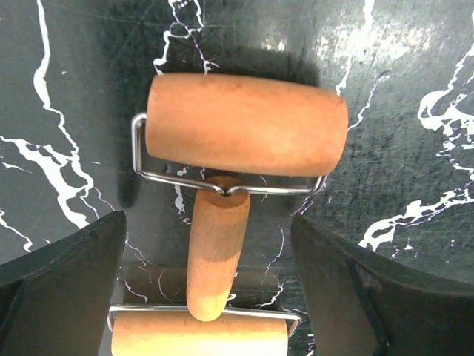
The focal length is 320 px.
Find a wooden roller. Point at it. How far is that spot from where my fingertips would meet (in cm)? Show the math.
Where the fingertips would meet: pixel (206, 219), depth ≈ 14.9 cm
Wooden roller: pixel (155, 333), depth ≈ 19.3 cm
Forward = object depth - fingertip depth = 19.3 - 14.9 = 4.4 cm
Right of the fingertips ≈ -3.2 cm
Down from the fingertips ≈ 7.5 cm
Total distance = √(forward² + right² + down²) = √(4.4² + (-3.2)² + 7.5²) = 9.3 cm
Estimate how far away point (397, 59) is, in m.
0.107
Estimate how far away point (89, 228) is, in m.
0.119
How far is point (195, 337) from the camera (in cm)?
19.7
